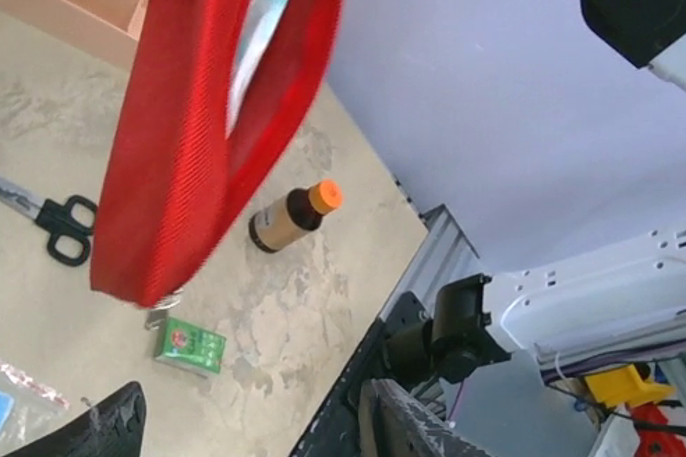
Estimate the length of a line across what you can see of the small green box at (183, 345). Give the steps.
True size ≈ 5.4 cm
Edges: (160, 337), (221, 358)
Apparent size = √((221 - 160)² + (358 - 337)²) = 65 px
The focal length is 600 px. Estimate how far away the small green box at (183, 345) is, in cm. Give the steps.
Depth = focal length × true size / apparent size = 600 × 5.4 / 65 = 49.8 cm
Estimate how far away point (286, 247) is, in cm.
64.1
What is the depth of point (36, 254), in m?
0.452
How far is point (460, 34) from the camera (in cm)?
72.1
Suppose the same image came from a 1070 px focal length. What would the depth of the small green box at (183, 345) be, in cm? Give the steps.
Depth = focal length × true size / apparent size = 1070 × 5.4 / 65 = 88.9 cm
